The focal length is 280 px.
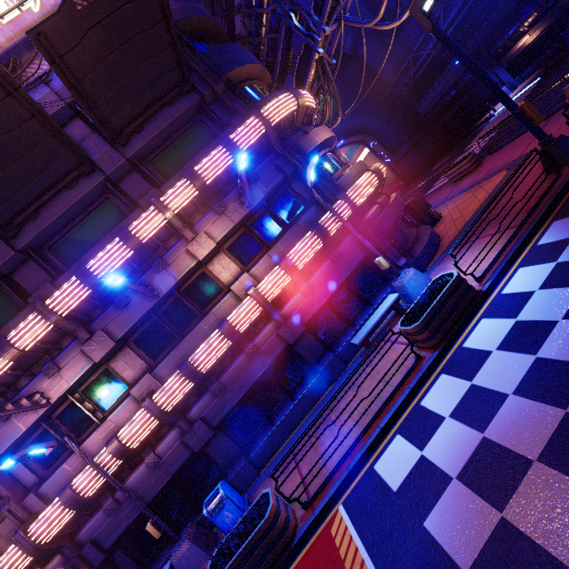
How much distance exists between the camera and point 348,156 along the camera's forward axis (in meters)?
47.4

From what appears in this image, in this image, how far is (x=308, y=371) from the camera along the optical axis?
37.9ft

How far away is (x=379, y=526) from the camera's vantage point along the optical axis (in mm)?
5324

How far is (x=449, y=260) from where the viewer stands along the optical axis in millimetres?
11047

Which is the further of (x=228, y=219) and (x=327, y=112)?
(x=327, y=112)

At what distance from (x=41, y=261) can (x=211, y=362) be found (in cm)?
713

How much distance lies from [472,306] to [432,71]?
36.9 m

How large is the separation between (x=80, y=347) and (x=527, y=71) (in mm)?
41162

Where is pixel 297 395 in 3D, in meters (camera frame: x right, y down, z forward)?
(0.50, 4.30, 11.06)

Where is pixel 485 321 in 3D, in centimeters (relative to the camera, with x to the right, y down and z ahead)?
(507, 93, 716)

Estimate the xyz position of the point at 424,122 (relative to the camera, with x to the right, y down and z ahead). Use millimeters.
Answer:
(18503, -21440, 37594)

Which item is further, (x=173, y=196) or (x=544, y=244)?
(x=173, y=196)

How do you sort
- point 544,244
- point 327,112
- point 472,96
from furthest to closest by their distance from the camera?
1. point 472,96
2. point 327,112
3. point 544,244

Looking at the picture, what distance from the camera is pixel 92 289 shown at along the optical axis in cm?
958

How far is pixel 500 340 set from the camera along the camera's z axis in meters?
6.33

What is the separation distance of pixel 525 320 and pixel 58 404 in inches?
556

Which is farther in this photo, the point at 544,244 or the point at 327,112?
the point at 327,112

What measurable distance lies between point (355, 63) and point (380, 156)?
12.2 metres

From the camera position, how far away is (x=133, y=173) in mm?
11297

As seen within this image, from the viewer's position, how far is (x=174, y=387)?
947cm

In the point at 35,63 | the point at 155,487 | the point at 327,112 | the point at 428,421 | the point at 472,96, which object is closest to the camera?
the point at 428,421

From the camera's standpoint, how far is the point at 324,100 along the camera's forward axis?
1719cm

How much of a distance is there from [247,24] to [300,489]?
21618 millimetres
